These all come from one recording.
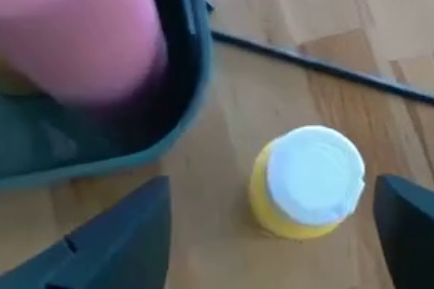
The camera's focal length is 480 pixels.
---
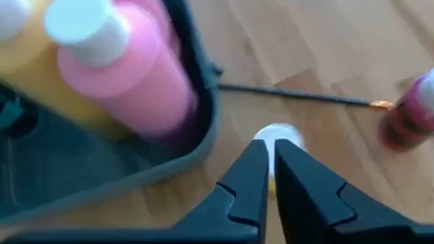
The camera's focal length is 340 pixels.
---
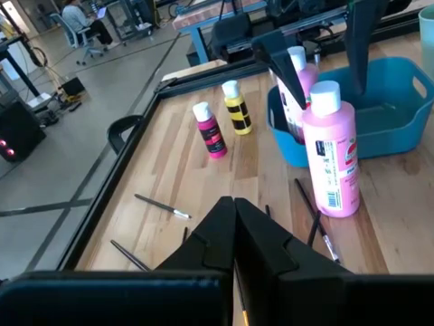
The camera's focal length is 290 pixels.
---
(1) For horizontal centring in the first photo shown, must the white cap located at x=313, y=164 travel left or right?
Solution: Left.
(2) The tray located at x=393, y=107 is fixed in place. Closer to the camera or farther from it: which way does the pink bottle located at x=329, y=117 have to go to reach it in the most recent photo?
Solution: Farther.
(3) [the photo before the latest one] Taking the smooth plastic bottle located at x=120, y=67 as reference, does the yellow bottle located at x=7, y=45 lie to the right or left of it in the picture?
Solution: Left.
